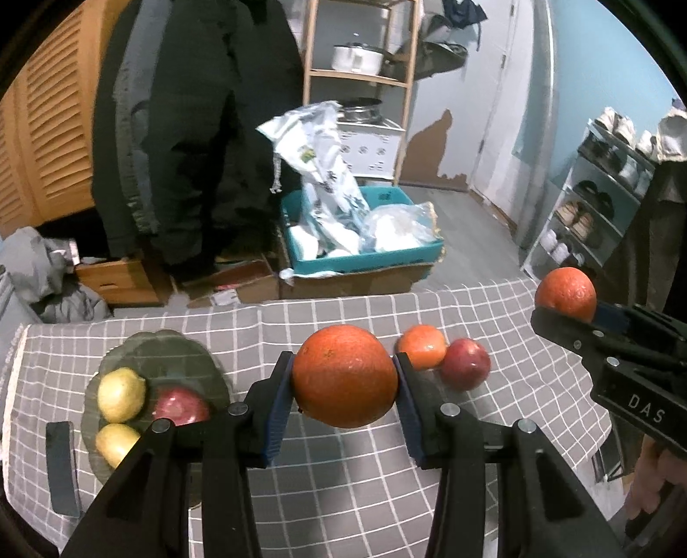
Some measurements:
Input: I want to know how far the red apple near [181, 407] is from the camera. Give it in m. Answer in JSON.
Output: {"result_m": 0.222}
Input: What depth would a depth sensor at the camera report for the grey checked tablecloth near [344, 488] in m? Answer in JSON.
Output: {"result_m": 0.229}
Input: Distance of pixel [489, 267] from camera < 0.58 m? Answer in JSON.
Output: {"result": false}
